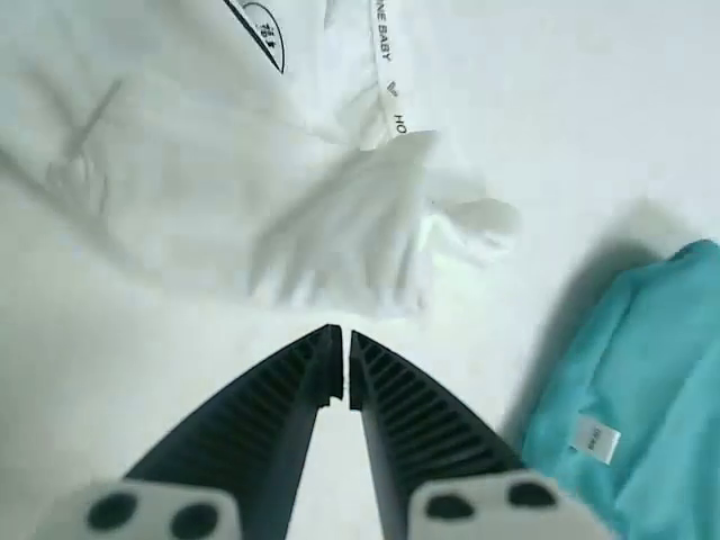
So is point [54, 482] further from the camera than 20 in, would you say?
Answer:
Nope
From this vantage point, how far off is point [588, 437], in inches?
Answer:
7.9 in from the camera.
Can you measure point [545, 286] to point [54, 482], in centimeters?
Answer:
Roughly 19.9 cm in a straight line.
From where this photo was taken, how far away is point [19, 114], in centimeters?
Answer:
Point [19, 114] sits about 17.0 cm away.
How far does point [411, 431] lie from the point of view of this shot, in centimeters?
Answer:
Estimated at 9.5 cm.
